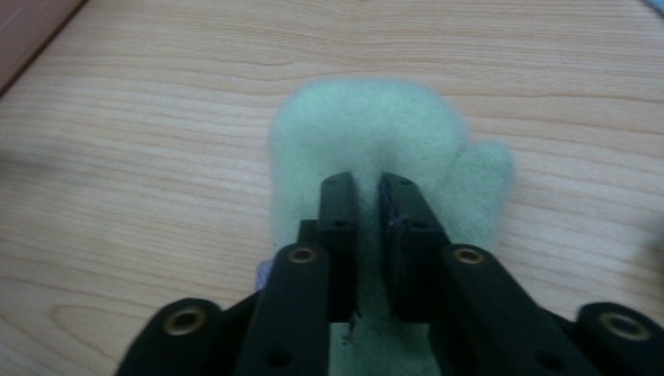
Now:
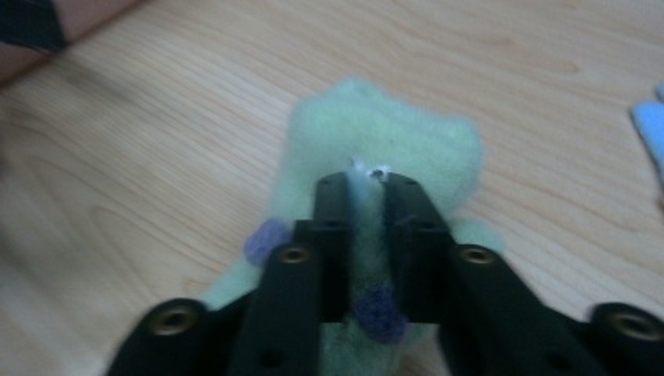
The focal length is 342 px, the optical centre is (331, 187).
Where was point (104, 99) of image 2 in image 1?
[25, 177]
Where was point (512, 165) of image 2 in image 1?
[515, 80]
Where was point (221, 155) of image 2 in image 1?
[183, 191]
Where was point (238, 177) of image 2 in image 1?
[212, 209]
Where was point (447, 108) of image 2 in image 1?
[417, 46]
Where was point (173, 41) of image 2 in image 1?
[85, 85]
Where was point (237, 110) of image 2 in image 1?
[183, 133]
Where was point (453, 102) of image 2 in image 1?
[421, 37]
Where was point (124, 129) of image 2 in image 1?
[60, 202]
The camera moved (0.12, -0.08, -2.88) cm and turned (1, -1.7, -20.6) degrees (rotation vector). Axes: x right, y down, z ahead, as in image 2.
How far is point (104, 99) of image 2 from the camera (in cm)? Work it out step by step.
In image 1: (25, 177)
Lens distortion: small
Corrected for the turn = (25, 177) rotated by (-1, 1.7, 20.6) degrees = (65, 81)
Shift in x = 65 - 104 = -39 px
Pixels from centre = 65 - 331 = -266 px
Depth = (focal length * move right - pixels from centre * move ahead) / shift = (342 * 0.12 - (-266) * (-2.88)) / (-39) = (41.04 - 766.08) / (-39) = -725.04 / (-39) = 18.6 cm
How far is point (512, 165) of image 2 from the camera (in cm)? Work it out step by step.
In image 1: (515, 80)
Lens distortion: small
Corrected for the turn = (515, 80) rotated by (-1, 1.7, 20.6) degrees = (553, 159)
Shift in x = 553 - 512 = 41 px
Pixels from centre = 553 - 331 = 222 px
Depth = (focal length * move right - pixels from centre * move ahead) / shift = (342 * 0.12 - 222 * (-2.88)) / 41 = (41.04 - (-639.36)) / 41 = 680.4 / 41 = 16.6 cm
